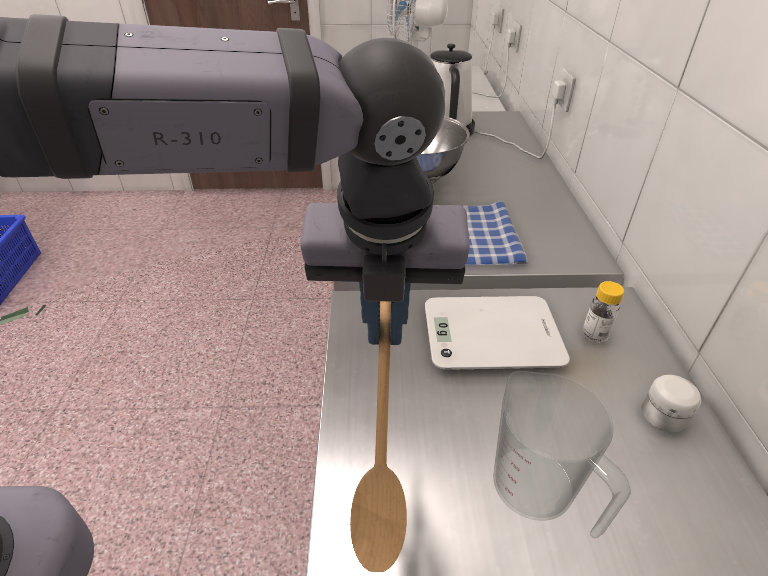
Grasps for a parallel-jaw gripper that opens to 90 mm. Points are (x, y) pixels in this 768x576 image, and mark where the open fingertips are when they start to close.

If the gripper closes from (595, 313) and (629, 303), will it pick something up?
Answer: Yes

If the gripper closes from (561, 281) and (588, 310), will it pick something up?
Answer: No

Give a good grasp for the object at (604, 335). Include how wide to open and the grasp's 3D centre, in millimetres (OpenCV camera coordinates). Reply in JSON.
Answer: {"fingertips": [[586, 297], [625, 310]], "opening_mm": 61, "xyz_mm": [360, 26, 818]}

